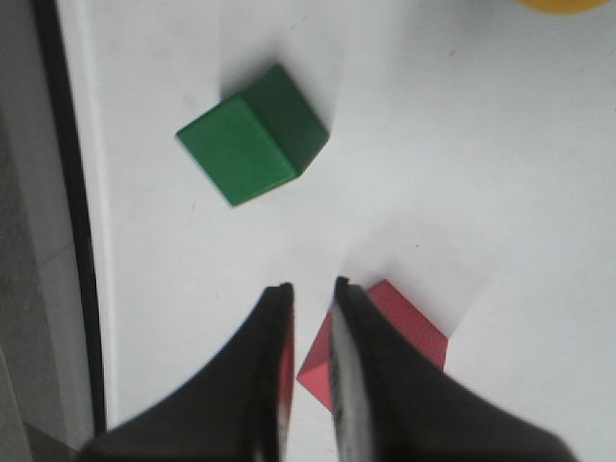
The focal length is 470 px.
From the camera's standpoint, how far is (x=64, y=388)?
1.448 ft

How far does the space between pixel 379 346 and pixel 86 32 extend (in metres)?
0.283

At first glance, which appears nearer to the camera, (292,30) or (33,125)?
(292,30)

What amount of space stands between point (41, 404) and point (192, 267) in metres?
0.194

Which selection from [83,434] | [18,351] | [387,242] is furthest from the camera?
[83,434]

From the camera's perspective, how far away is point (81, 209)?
0.373m

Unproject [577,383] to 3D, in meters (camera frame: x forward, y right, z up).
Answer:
(0.284, 0.160, -0.104)

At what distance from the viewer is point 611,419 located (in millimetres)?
288

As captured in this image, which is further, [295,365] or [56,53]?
[295,365]

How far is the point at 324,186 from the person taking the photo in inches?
11.03

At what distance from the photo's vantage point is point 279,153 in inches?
8.62

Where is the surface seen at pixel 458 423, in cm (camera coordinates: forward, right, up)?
(6.2, 1.9, -2.8)

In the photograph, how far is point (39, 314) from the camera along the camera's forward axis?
14.11 inches

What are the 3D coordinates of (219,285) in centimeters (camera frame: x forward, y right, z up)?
(36.3, -6.8, -5.8)

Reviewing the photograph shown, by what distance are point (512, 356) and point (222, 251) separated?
0.203 meters

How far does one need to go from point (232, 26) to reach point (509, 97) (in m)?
0.144

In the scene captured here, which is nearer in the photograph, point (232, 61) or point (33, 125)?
point (232, 61)

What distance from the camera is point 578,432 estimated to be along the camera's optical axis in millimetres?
301

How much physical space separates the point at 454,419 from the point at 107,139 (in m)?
0.320

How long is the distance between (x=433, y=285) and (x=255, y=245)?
12.2cm

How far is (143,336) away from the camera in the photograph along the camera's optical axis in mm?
440

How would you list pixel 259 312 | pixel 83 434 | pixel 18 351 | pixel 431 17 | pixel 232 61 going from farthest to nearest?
pixel 83 434 → pixel 18 351 → pixel 232 61 → pixel 431 17 → pixel 259 312

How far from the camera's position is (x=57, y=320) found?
387mm
